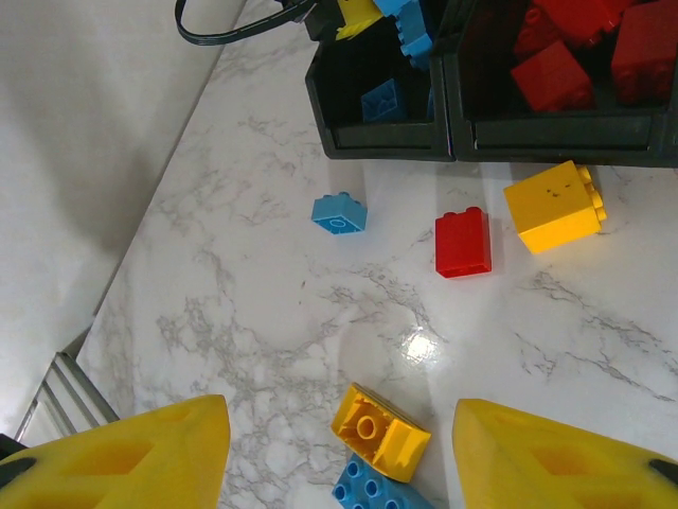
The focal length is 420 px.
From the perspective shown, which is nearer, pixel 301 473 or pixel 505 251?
pixel 505 251

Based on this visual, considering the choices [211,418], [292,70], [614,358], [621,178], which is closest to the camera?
[211,418]

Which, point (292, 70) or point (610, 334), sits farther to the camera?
point (292, 70)

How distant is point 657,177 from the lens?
0.224 meters

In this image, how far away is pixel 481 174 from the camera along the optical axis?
0.290m

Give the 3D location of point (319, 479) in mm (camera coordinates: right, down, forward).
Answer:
(-13, 152, 285)

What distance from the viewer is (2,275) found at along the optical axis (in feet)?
1.823

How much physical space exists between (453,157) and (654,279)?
132 millimetres

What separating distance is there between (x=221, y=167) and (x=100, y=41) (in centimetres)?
28.1

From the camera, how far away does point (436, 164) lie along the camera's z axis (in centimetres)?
31.7

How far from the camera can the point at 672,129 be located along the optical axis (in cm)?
19.0

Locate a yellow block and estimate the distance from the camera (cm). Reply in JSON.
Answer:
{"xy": [553, 207], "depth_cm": 22.1}

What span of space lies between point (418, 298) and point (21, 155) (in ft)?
1.846

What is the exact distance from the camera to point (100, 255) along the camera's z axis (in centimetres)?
64.1

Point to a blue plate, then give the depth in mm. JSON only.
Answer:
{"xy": [381, 491], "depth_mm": 235}

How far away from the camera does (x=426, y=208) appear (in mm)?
309

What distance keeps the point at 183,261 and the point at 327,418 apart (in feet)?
0.939

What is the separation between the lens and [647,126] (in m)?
0.197

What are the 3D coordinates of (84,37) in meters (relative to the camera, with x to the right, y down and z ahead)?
(-0.351, -0.304, 0.569)
